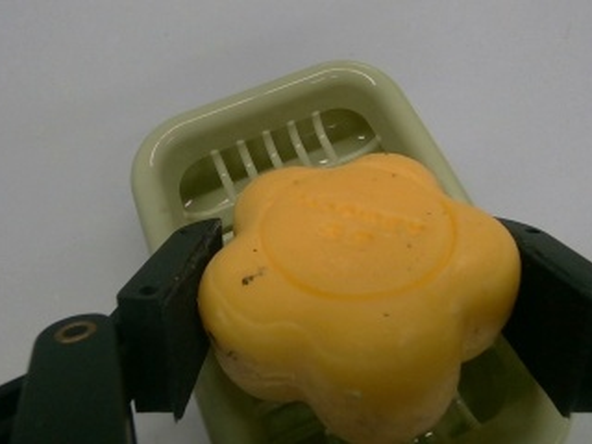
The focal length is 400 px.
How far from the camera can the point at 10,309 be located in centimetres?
13.6

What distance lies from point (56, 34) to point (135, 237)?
102mm

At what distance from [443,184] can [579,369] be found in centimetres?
5.8

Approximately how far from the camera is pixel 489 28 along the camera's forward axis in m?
0.167

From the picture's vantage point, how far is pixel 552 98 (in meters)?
0.155

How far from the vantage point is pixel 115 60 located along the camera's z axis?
0.169 meters

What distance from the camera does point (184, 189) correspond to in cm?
12.7

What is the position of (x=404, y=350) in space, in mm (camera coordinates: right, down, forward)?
(16, 19, 60)

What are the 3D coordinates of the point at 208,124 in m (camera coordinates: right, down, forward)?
(-0.026, -0.029, 0.121)

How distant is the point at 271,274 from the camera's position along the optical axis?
0.068m

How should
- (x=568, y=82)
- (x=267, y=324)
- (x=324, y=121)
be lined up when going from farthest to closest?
(x=568, y=82) → (x=324, y=121) → (x=267, y=324)

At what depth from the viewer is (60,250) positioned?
142 millimetres

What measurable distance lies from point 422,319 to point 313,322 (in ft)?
0.056

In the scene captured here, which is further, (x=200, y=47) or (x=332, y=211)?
(x=200, y=47)

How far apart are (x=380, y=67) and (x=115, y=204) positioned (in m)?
0.115

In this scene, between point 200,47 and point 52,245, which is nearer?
point 52,245

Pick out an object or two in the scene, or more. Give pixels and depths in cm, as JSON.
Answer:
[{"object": "pale green soap dish", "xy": [197, 154], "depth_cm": 12.5}, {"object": "orange flower-shaped soap bar", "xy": [359, 293], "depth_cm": 6.4}]

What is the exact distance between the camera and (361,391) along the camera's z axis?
6.0cm
